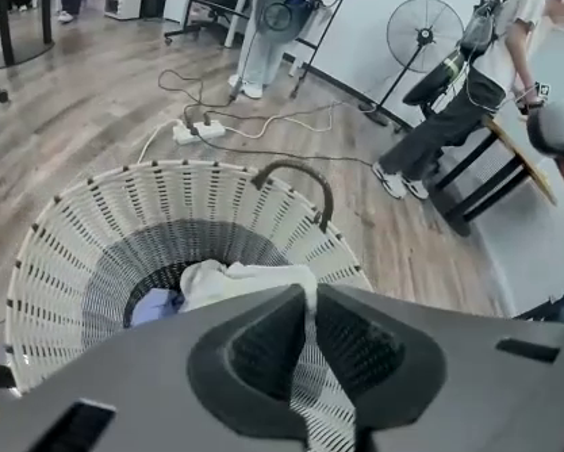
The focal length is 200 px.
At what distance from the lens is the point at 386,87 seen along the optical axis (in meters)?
1.940

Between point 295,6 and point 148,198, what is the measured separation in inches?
46.49

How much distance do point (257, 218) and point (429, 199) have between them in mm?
1594

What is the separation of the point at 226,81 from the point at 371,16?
6.010ft

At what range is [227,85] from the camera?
3.779 feet

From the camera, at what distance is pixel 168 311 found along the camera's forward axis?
45.0 cm

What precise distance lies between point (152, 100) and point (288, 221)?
1042mm

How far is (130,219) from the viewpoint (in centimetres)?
28.6

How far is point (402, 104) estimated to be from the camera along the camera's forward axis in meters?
2.056

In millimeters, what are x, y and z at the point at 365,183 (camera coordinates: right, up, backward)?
(499, 246, -1134)

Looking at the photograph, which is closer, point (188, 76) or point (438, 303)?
point (438, 303)

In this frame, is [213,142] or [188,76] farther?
[188,76]

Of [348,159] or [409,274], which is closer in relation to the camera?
[409,274]

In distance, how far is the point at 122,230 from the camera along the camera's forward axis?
0.947 ft

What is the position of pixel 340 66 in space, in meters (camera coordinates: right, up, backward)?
(0.659, 1.875, -1.906)

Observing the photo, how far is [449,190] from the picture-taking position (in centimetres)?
169.6

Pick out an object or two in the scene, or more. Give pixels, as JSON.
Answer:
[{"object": "cloth", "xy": [242, 282]}]

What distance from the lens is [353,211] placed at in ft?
3.117
